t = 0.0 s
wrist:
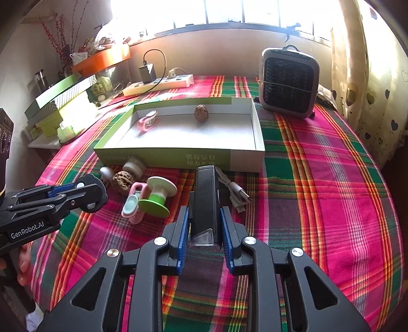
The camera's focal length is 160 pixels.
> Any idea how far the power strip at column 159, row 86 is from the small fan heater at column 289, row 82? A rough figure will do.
About 380 mm
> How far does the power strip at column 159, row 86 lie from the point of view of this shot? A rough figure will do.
About 435 mm
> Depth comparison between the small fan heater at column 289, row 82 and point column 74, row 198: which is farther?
The small fan heater at column 289, row 82
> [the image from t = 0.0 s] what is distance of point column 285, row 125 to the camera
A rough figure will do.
About 244 mm
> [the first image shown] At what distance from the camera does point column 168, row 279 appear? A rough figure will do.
About 111 mm
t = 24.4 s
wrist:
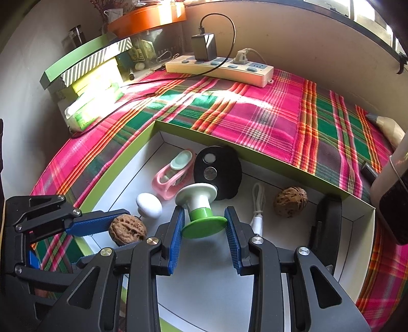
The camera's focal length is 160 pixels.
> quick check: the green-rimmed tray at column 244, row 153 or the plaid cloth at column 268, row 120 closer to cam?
The green-rimmed tray
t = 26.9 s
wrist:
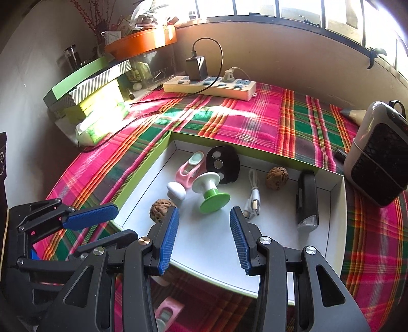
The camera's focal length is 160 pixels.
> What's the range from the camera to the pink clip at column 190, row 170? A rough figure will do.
About 188 mm
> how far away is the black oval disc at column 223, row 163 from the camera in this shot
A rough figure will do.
About 180 mm
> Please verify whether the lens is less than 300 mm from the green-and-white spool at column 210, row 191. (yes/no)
Yes
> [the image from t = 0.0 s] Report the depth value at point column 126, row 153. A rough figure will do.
About 189 mm
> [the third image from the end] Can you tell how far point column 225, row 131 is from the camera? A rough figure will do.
About 241 mm
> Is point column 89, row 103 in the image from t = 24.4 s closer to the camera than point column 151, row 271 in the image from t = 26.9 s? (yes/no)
No
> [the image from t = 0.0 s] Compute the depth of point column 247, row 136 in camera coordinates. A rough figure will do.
About 226 mm
